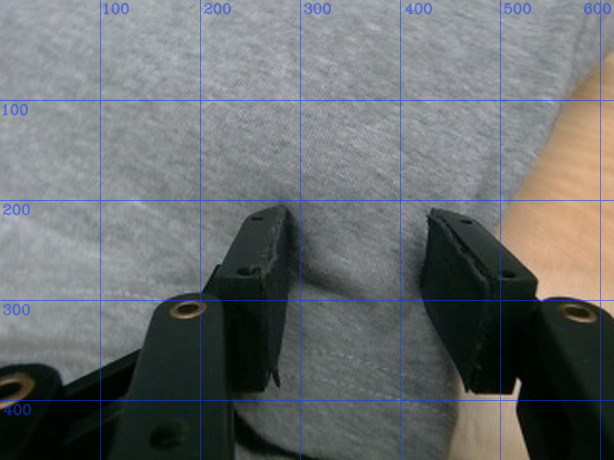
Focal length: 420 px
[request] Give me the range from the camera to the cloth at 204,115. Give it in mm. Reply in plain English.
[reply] The cloth at 204,115 has a depth from the camera of 100mm.
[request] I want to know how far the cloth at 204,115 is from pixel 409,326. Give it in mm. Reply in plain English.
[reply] The estimated distance from pixel 409,326 to the cloth at 204,115 is 68mm.
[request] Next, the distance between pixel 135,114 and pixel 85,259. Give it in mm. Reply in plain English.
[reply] The segment joining pixel 135,114 and pixel 85,259 has a length of 36mm.
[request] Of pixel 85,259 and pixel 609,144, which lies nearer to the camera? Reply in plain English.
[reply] Between pixel 85,259 and pixel 609,144, the one more in the foreground is pixel 85,259.
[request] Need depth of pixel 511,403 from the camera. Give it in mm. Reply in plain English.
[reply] The depth of pixel 511,403 is 96mm.
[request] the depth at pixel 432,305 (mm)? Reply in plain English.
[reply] The depth of pixel 432,305 is 89mm.
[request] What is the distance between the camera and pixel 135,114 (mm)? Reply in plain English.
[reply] From the viewpoint of this photo, pixel 135,114 is 101mm away.
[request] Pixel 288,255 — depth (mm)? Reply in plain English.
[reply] The distance from the camera to pixel 288,255 is 97mm.
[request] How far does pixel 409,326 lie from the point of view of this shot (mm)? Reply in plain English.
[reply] The z-distance from the camera to pixel 409,326 is 91mm.
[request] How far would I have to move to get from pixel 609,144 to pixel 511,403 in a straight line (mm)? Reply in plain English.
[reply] The real-world distance between pixel 609,144 and pixel 511,403 is approximately 95mm.
